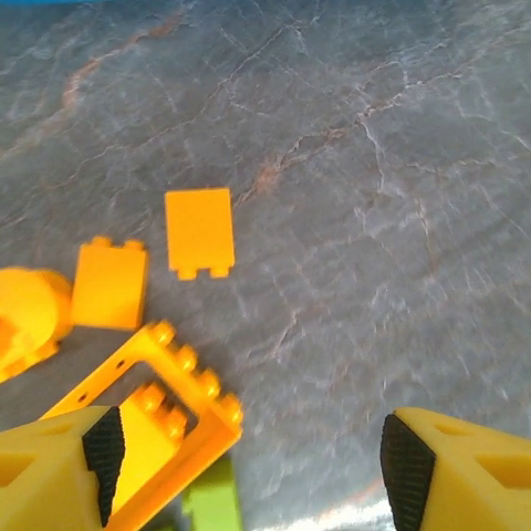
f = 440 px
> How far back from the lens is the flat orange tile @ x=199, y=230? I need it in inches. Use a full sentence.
The flat orange tile @ x=199, y=230 sits 8.3 in from the camera.
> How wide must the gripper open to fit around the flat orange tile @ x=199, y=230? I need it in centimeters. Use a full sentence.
The physical width of the flat orange tile @ x=199, y=230 comes out to 3.2 cm.
